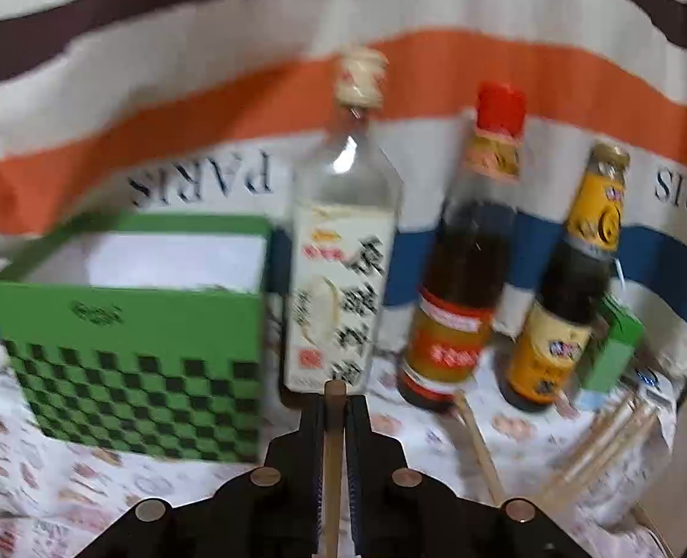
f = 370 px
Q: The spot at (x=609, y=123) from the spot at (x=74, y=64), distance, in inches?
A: 14.8 inches
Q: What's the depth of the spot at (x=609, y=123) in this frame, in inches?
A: 8.8 inches
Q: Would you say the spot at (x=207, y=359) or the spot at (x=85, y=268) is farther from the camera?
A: the spot at (x=85, y=268)
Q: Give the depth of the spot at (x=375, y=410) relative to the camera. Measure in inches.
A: 11.2 inches
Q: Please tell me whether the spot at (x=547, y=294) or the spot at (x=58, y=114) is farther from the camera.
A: the spot at (x=547, y=294)
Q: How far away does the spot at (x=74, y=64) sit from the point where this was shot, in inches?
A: 5.8 inches
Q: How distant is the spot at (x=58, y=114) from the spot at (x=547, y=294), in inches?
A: 15.0 inches
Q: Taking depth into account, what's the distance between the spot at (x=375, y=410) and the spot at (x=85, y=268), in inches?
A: 11.2 inches
